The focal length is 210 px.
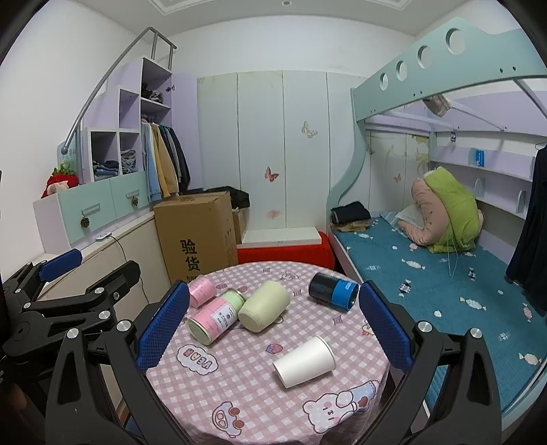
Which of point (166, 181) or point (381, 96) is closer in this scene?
point (381, 96)

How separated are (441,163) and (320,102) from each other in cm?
131.8

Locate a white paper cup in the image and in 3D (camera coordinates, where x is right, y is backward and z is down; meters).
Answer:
[303,357], at (0.049, -0.282, 0.211)

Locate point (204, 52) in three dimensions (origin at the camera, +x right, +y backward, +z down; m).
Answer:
(-0.664, -1.468, -1.652)

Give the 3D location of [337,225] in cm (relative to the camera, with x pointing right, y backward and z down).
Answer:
(53.5, -169.3, 1.8)

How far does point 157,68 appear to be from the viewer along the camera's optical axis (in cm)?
121.8

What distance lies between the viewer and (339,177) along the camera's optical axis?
1.84 meters

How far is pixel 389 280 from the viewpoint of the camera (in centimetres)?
98.8

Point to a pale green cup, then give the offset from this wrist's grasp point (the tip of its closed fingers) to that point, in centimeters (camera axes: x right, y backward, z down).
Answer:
(264,306), offset (-1.8, -28.3, 13.7)

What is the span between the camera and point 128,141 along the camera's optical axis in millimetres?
1158

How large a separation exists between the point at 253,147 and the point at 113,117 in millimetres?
1193

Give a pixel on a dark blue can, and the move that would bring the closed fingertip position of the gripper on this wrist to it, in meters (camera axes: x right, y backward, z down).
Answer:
(333,296), offset (0.140, -0.325, 0.134)

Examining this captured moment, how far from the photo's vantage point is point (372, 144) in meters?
1.71

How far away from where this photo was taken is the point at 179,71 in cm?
152.0

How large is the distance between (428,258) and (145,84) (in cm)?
245.7

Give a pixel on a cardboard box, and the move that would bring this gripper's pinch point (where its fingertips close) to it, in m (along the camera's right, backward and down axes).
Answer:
[197,241], offset (-0.470, -1.119, 0.081)

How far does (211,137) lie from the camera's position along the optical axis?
5.708 feet

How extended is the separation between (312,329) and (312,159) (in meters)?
1.61

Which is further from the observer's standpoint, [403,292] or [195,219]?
[195,219]

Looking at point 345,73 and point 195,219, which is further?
point 345,73

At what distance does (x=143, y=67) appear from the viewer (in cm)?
110.3

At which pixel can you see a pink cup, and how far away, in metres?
[202, 292], 0.497 metres

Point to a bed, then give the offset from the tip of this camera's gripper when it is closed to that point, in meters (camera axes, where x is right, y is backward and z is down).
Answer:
[427, 267], offset (0.947, -0.887, 0.237)
